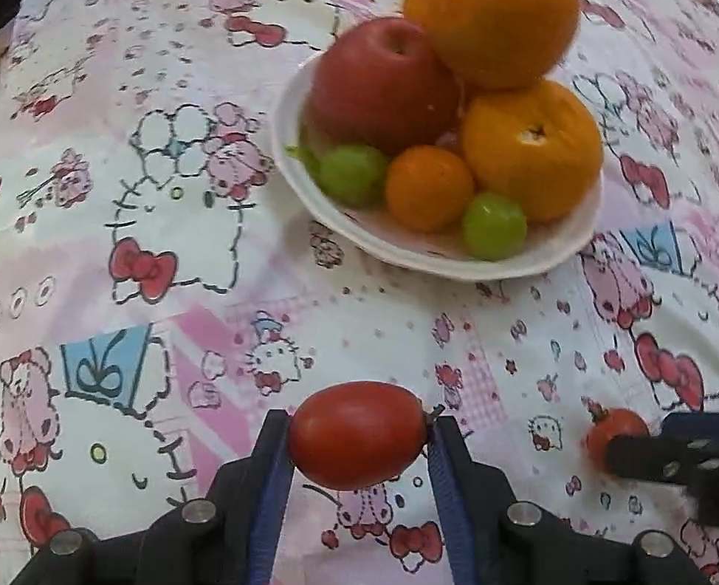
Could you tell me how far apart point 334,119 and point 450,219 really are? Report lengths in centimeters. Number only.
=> 8.2
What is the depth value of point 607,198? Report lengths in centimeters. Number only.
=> 26.5
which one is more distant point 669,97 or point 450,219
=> point 669,97
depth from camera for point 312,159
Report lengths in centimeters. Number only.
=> 24.4
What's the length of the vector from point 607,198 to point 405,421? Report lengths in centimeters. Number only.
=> 23.8
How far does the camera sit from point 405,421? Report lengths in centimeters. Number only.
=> 10.9
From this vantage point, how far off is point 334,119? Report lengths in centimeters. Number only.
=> 23.1
